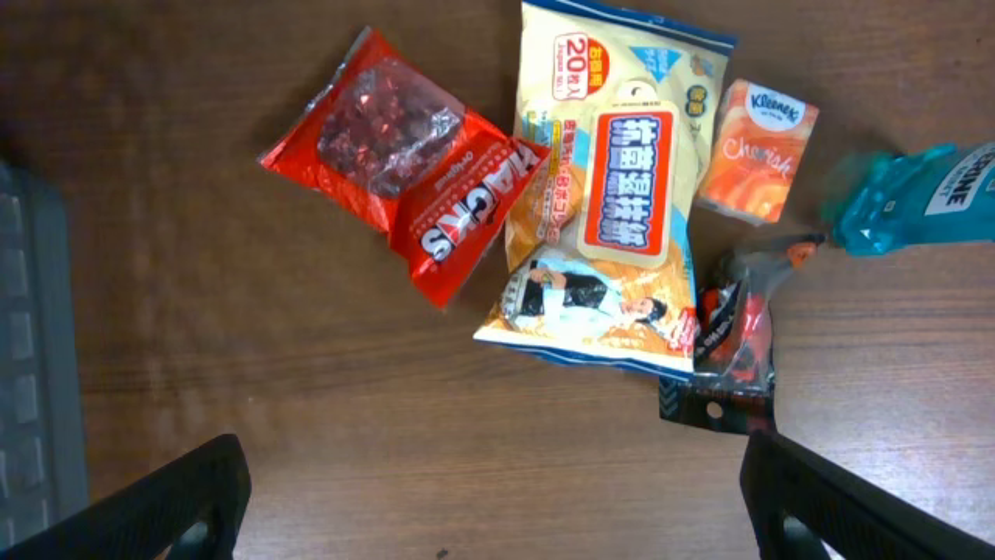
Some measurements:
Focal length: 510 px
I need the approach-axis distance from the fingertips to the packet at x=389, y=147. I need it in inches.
~9.3 in.
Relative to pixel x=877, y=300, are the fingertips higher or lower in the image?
Lower.
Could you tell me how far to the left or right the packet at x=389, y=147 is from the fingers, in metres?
0.065 m left.
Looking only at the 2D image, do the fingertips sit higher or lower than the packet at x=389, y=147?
Lower.
